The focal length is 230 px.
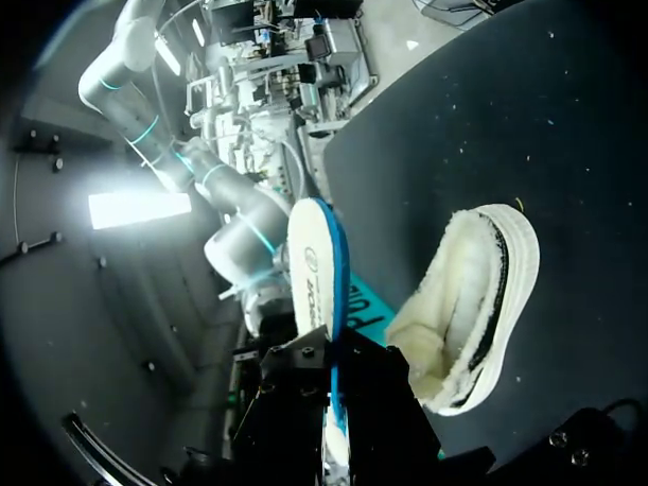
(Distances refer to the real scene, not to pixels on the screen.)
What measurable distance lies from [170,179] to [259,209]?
1.098 ft

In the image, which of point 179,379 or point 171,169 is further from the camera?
point 179,379

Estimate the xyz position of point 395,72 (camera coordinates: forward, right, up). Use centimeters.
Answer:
(113.6, 46.3, 115.6)

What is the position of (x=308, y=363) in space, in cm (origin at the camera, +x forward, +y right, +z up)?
(7.6, -0.6, -4.5)

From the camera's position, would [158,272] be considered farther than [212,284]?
No

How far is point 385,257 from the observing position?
411 millimetres

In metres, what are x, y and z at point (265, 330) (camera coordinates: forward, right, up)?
(0.229, -0.065, -0.096)

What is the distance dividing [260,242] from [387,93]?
11.78 inches

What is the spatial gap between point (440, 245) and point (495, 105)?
12.8 centimetres

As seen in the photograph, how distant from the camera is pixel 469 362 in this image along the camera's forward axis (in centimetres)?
11.5

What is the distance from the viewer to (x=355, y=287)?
57.9cm

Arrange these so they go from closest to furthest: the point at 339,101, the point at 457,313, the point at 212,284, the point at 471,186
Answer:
the point at 471,186 < the point at 457,313 < the point at 339,101 < the point at 212,284

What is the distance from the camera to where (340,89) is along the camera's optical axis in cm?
188.8

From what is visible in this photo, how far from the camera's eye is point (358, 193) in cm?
46.7

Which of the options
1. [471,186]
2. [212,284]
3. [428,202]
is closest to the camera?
[471,186]

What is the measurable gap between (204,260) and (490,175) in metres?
5.066

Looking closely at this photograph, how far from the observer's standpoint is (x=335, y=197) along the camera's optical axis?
0.668 meters

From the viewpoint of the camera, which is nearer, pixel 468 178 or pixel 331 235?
pixel 331 235

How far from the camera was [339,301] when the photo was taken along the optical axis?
0.095 meters

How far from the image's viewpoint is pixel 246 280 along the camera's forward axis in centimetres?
36.7

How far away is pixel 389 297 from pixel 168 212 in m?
2.969

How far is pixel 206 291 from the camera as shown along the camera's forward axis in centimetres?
424.3

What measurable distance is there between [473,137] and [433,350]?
0.693 ft
